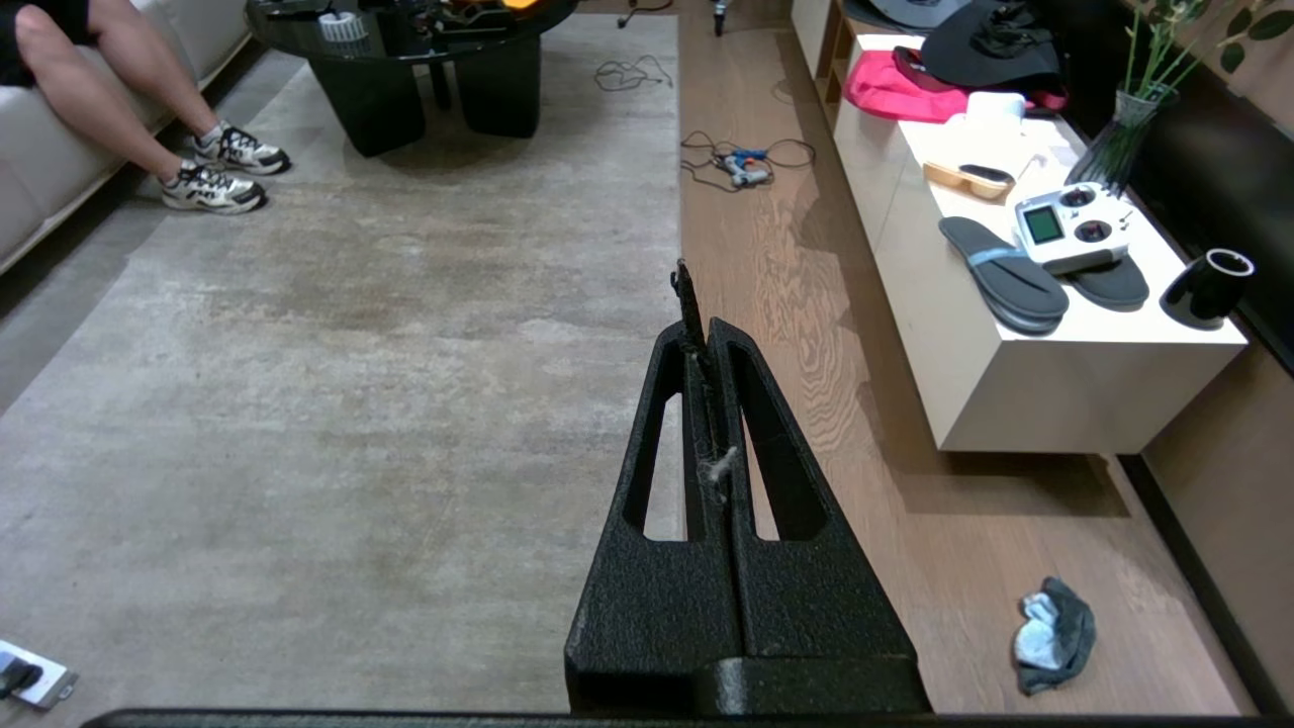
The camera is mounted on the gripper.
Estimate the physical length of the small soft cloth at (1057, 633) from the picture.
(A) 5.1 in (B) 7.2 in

B

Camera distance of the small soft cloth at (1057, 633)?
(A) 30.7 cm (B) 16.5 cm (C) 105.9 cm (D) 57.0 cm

C

